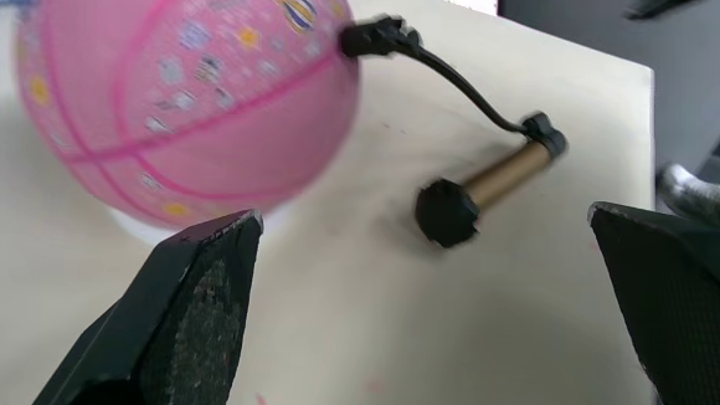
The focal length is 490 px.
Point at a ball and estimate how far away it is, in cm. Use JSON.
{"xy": [189, 83], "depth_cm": 19.3}
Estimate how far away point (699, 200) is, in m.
1.207
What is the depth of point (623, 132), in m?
0.519
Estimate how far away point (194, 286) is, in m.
0.068
